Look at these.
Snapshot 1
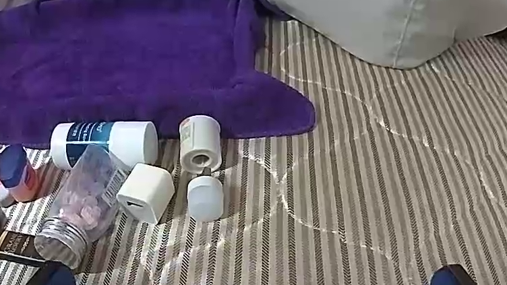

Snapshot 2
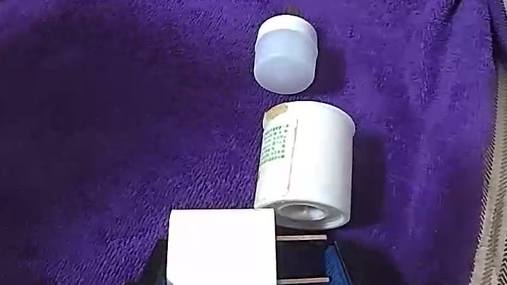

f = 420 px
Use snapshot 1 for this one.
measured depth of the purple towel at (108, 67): 38.8 cm
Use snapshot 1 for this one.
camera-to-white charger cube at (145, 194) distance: 25.2 cm
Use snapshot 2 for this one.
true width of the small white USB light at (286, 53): 2.3 cm
